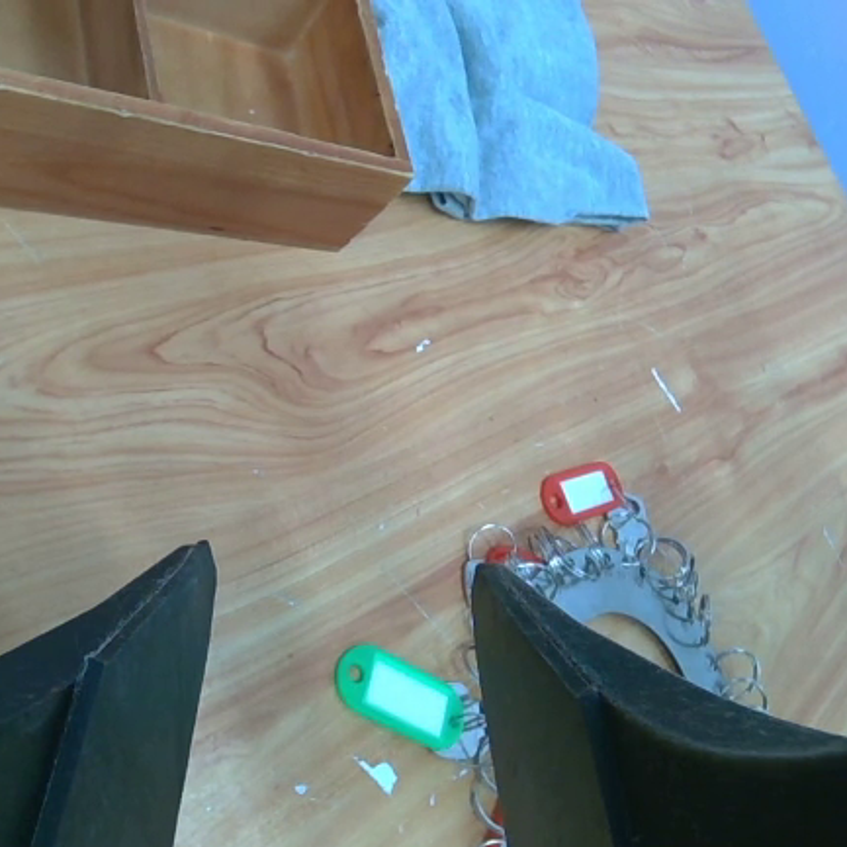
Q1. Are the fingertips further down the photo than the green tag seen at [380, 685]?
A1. No

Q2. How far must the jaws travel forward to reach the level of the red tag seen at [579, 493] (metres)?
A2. About 0.121 m

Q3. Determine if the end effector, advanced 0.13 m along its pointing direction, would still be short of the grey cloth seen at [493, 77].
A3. Yes

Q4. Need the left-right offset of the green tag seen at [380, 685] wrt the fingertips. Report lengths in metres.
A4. 0.012 m to the right

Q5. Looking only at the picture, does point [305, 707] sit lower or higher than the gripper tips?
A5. Lower

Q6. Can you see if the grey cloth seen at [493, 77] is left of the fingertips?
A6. No

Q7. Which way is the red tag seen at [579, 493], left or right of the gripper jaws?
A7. Right

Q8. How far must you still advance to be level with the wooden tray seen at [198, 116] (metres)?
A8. About 0.131 m

